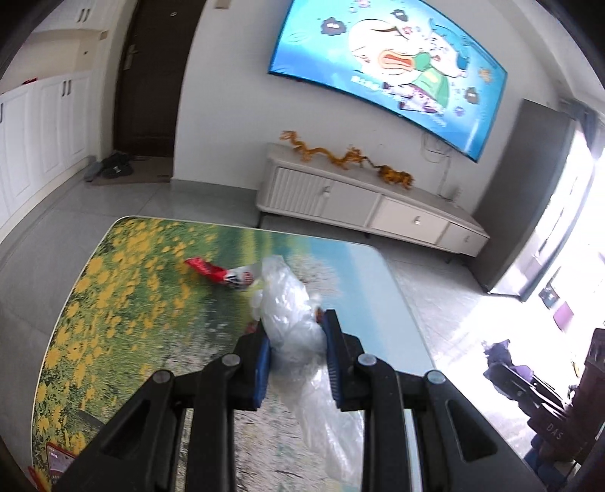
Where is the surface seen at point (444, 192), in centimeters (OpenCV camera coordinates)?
(112.8, -49.0, 151.4)

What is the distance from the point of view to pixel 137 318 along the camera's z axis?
0.792 ft

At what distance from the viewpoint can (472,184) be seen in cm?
148.4

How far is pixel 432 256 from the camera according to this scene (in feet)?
5.358

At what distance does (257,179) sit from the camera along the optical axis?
136.6cm

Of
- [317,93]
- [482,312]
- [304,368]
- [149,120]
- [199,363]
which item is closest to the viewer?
[304,368]

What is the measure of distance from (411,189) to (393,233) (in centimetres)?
31.9

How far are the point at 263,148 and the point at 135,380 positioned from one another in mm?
1297

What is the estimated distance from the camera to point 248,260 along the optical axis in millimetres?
383

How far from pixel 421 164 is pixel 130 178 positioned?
211.8 centimetres

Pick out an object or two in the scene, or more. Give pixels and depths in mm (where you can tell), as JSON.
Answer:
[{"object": "table", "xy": [382, 273], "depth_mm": 455}, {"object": "clear plastic bag", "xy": [291, 303]}]

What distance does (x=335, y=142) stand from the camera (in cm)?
123.0

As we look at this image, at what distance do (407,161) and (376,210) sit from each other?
47.7 cm

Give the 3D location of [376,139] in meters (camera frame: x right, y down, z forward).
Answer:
(0.466, -0.698, 1.233)

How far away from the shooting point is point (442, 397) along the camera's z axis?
52 millimetres

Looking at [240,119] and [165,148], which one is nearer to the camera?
[240,119]

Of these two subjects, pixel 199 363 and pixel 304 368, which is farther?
pixel 199 363

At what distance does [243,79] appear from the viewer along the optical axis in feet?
3.153
